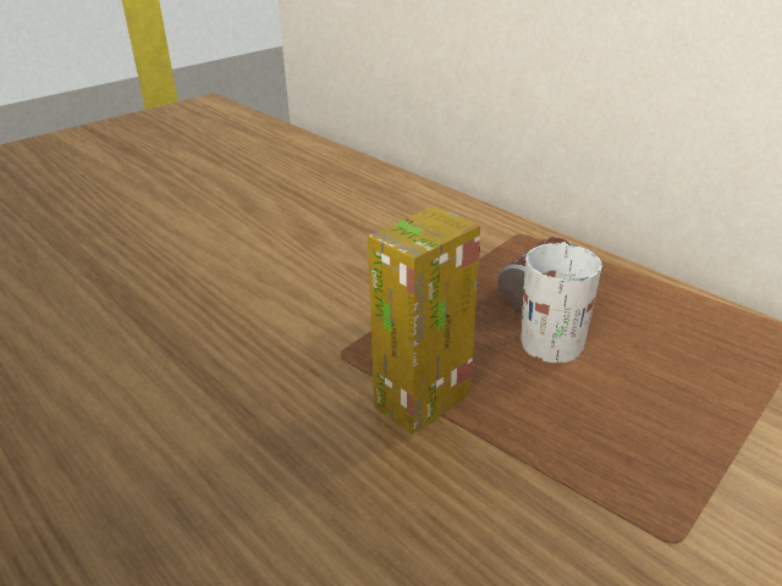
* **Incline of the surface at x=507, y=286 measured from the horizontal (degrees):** 90
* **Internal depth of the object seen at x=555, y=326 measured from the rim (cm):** 12
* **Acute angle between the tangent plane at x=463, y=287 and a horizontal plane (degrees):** 90
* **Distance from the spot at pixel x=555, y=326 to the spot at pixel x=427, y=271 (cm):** 24
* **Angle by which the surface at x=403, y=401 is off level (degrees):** 90
